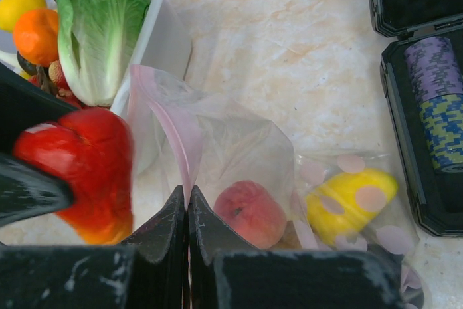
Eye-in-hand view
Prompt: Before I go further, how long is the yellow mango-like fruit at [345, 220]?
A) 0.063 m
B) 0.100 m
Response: B) 0.100 m

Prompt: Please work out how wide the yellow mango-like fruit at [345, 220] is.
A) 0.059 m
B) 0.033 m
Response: A) 0.059 m

